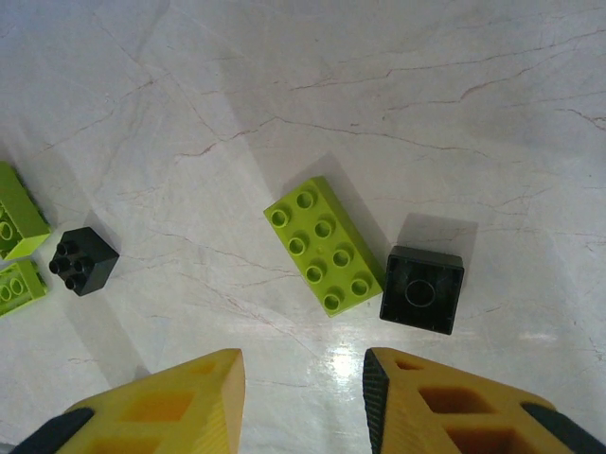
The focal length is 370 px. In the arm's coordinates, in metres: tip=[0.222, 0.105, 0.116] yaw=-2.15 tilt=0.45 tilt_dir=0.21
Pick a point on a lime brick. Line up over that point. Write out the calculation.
Lime brick: pixel (322, 244)
Where the gripper would land: (364, 276)
Offset right in the image ≈ -0.020 m
Offset up in the image ≈ 0.014 m
Image right, in the arm's axes = (cos(yaw), sin(yaw)) = (cos(-2.15), sin(-2.15)) = (-0.547, -0.837)
Image up, in the arm's axes = (-sin(yaw), cos(yaw)) = (0.837, -0.547)
Move = offset right × image right + offset up × image up = -0.020 × (-0.547, -0.837) + 0.014 × (0.837, -0.547) = (0.023, 0.009) m
New position = tip + move = (0.222, 0.105) + (0.023, 0.009) = (0.245, 0.114) m
Distance to move = √(0.023² + 0.009²) = 0.025 m
Lined up already (within 0.02 m)? 0.025 ≥ 0.02, so no
